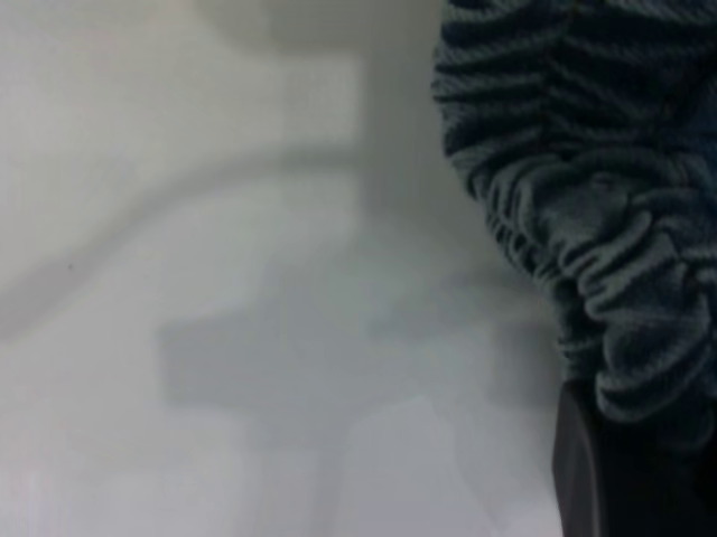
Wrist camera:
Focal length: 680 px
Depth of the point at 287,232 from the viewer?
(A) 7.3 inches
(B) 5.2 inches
B
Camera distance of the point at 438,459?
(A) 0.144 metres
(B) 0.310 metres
A
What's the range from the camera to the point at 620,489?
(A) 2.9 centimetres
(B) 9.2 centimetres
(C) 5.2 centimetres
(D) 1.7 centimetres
B
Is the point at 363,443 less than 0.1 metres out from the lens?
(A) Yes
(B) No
B
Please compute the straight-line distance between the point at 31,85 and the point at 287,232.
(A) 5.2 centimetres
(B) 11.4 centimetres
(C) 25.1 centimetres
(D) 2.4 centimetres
A
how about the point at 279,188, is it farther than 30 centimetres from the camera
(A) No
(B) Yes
A
